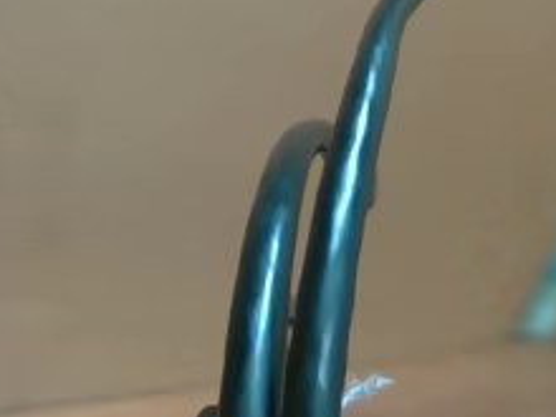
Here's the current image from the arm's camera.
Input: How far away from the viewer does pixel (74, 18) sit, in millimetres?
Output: 620 millimetres
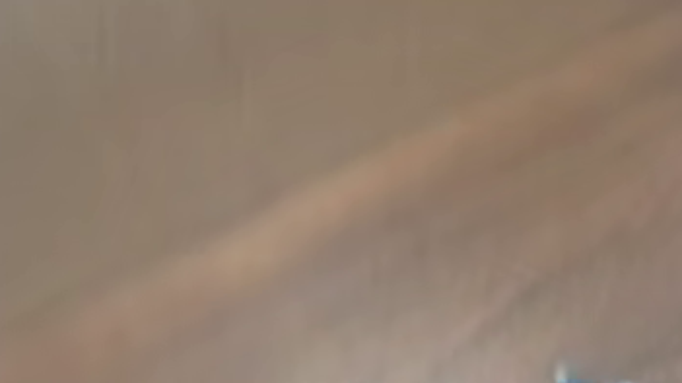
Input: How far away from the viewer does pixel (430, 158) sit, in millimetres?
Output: 702 millimetres
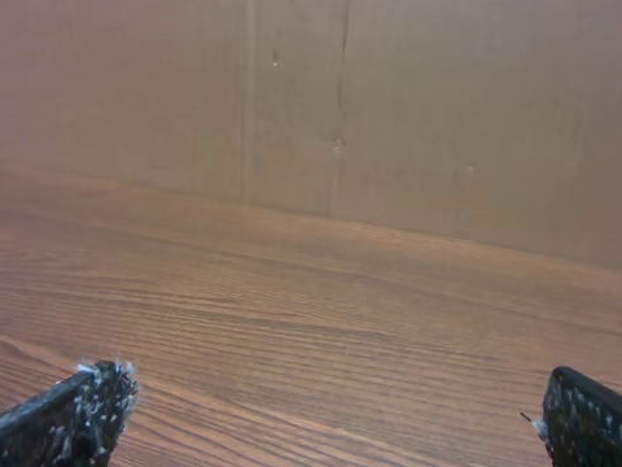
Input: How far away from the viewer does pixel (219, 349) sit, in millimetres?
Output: 379 millimetres
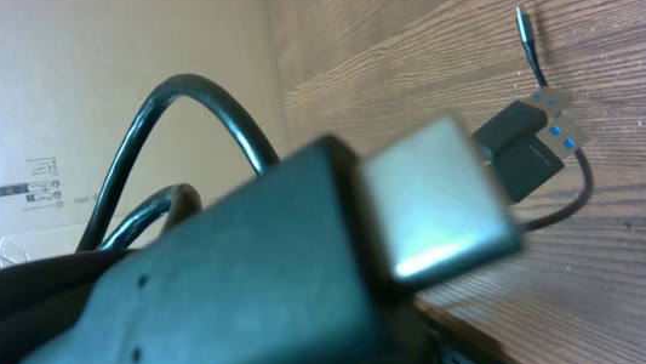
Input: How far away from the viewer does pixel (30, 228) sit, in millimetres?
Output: 779 millimetres
